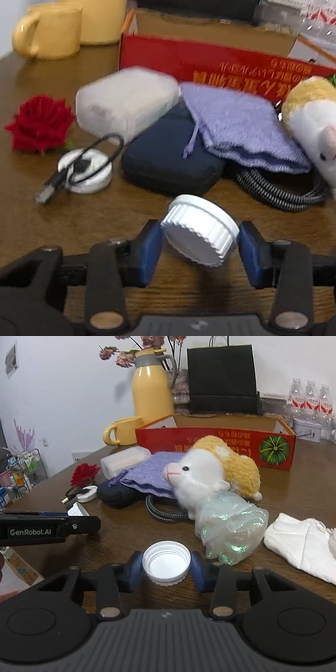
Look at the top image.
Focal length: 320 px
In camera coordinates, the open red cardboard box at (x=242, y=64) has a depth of 36.2 centimetres.
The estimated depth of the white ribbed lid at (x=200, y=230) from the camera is 13.4 centimetres.
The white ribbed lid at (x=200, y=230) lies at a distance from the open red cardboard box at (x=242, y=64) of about 27.2 centimetres.
